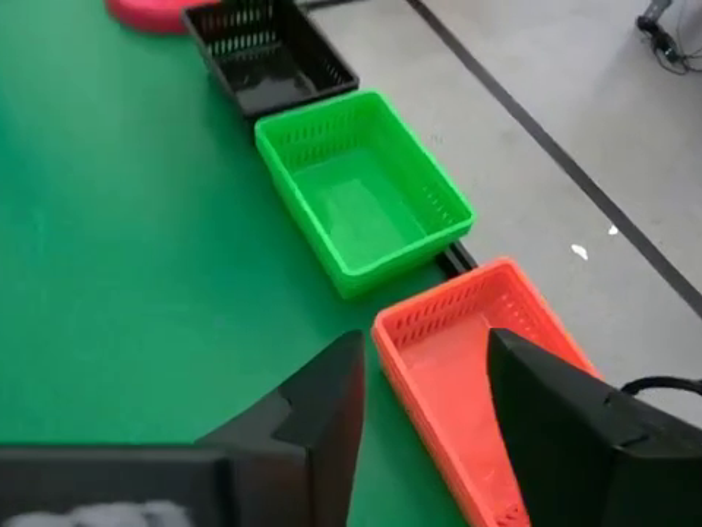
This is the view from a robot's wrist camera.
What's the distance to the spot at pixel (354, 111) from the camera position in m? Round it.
0.40

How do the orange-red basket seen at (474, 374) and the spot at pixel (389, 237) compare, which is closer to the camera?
orange-red basket seen at (474, 374)

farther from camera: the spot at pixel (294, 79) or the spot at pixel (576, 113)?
spot at pixel (576, 113)

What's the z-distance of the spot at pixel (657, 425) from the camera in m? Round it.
0.06

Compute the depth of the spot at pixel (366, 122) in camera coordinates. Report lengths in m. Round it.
0.42

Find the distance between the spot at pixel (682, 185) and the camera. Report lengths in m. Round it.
1.65

